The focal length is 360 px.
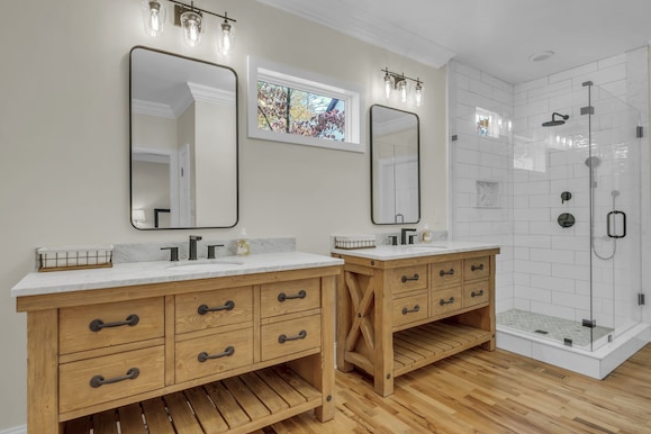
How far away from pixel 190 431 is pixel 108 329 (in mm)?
622

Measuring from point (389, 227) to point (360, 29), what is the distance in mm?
1599

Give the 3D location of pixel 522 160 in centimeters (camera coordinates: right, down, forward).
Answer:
(207, -60, 381)

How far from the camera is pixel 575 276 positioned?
3487 mm

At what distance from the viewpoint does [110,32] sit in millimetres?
1870

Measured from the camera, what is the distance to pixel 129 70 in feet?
6.29

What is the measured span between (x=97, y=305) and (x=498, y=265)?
12.1ft

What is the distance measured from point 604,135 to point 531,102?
45.4 inches

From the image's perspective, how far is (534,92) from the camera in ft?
13.2

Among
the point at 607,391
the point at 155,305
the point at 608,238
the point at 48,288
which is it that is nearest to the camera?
the point at 48,288

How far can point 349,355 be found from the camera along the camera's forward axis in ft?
8.43

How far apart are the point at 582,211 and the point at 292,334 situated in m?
3.08

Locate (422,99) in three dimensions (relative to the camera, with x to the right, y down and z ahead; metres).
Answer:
(0.87, -1.06, 3.24)

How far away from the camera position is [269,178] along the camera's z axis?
2.39 m

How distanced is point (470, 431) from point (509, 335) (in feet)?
4.56

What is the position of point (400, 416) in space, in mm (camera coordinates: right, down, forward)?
(427, 1134, 2057)

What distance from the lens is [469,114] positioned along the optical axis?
366cm

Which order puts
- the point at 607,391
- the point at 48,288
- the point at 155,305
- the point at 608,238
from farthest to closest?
the point at 608,238
the point at 607,391
the point at 155,305
the point at 48,288

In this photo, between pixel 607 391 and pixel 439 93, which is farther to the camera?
pixel 439 93

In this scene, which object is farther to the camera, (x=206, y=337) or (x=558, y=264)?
(x=558, y=264)

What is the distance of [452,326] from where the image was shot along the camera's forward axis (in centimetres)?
320

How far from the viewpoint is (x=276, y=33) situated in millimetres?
2425

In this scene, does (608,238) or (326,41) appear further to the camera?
(608,238)
